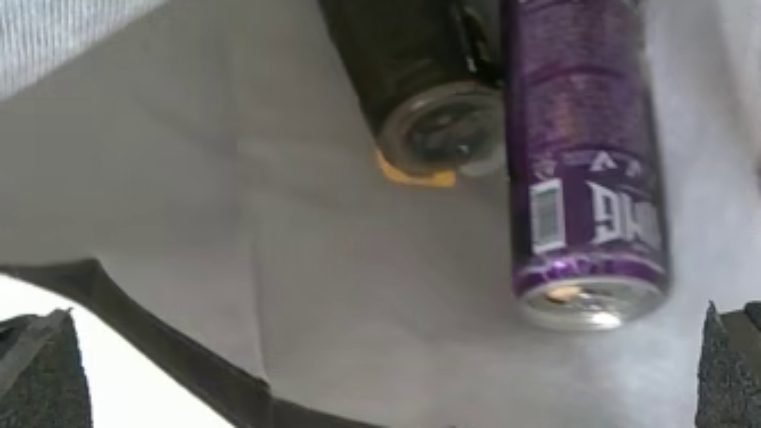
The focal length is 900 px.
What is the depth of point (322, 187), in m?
0.36
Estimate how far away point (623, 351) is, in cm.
35.8
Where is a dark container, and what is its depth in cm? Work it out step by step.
Location: (399, 26)
Edge pixels: (341, 61), (464, 11)
Apparent span = sqrt((464 - 341)^2 + (61 - 11)^2) = 133 px
Physical span: about 5.8 cm
Depth = focal length * physical span / apparent span = 900 * 5.8 / 133 = 39.2 cm
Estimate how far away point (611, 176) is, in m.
0.33
